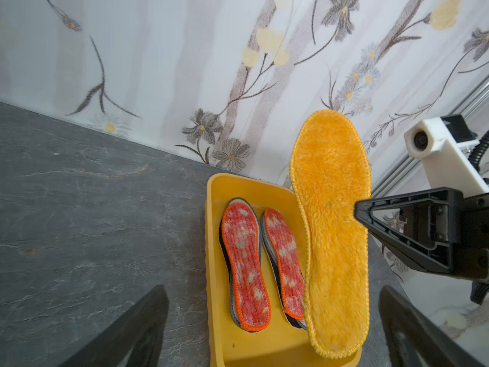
> If someone slid the yellow insole at pixel (330, 168) farther out on the gripper's same side, would it move right or left as seen by the camera?
right
> If a gradient fades the image to black at its bottom edge, which of the yellow insole at pixel (330, 168) or the red insole at pixel (240, 233) would be dimmed more?
the red insole
> Does the yellow insole at pixel (330, 168) fail to be farther from the lens than the red insole at pixel (240, 233)?
yes
> Of the gripper's left or right sides in the wrist camera view, which one lacks the yellow insole at pixel (330, 168)?
left
> If a fog effect that thickens with distance were added to this image, which of the yellow insole at pixel (330, 168) or the red insole at pixel (240, 233) would look more washed out?
the red insole
